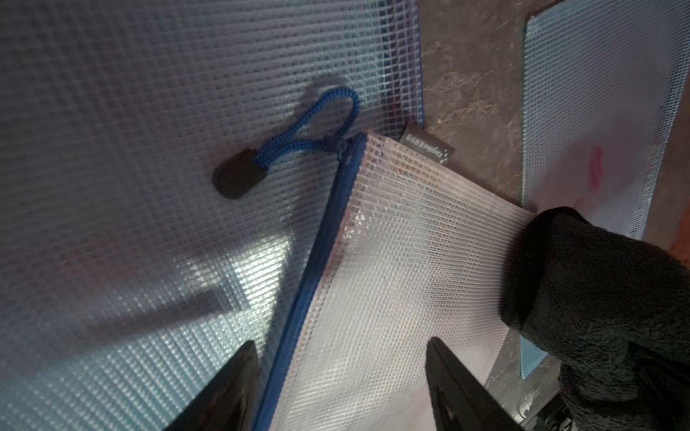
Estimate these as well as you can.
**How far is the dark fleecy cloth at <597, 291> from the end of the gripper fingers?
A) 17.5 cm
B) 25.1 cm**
A) 17.5 cm

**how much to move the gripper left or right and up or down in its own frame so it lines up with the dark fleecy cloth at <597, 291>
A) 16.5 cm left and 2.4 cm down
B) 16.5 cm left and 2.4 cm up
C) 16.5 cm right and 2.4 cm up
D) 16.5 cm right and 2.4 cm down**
D) 16.5 cm right and 2.4 cm down

